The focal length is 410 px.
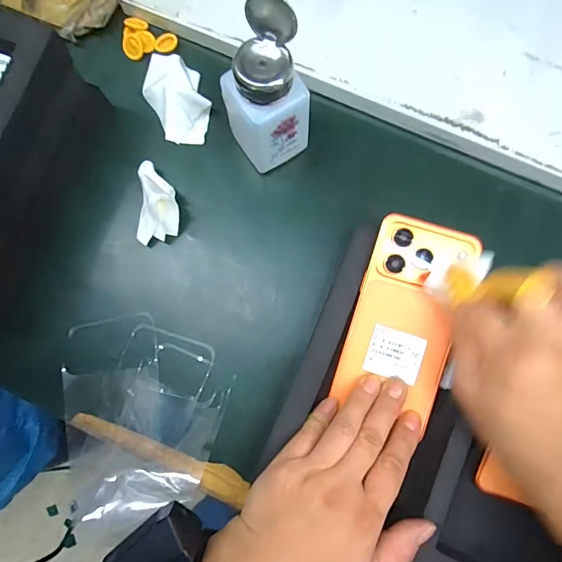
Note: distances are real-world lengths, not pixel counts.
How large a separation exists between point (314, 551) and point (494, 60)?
16.15 inches

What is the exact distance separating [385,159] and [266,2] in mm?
161

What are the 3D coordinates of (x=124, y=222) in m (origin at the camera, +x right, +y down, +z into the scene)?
(-0.138, -0.051, 0.360)

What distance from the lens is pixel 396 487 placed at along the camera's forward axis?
271 millimetres

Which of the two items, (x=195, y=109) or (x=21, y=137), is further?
(x=195, y=109)

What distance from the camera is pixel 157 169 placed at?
1.203 feet

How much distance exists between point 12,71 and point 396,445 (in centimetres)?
37.3

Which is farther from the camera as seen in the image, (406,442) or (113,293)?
(113,293)

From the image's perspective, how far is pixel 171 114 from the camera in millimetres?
361

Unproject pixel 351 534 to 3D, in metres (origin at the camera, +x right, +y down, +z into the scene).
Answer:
(0.043, 0.153, 0.247)

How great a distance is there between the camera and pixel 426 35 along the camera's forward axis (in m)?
0.365

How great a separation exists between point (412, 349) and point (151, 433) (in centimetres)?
21.6

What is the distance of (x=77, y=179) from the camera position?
0.357 metres

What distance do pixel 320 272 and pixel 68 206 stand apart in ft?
0.742

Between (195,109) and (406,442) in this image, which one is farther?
(195,109)

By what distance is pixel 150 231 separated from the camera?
348 mm

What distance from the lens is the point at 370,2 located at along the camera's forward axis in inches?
14.51

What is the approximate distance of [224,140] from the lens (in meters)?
0.370

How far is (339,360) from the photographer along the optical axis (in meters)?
0.312

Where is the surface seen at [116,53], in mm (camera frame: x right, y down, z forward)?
(-156, -216, 388)

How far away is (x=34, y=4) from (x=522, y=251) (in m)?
0.494

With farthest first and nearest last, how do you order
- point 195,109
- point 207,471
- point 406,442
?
point 195,109
point 207,471
point 406,442

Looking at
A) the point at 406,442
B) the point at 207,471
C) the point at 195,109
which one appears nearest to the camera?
the point at 406,442
